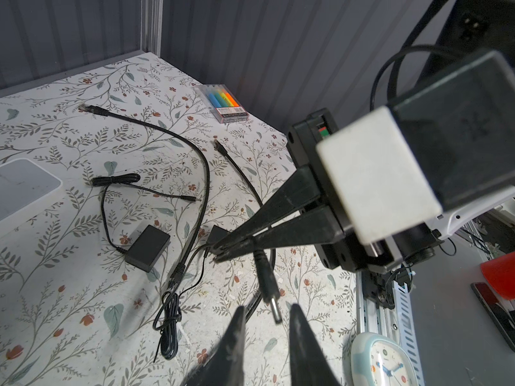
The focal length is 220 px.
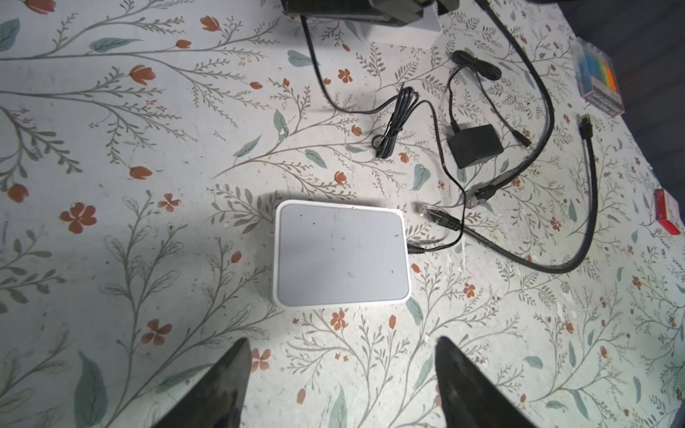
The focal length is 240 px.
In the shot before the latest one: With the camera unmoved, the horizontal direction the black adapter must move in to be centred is right.
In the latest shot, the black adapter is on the right.
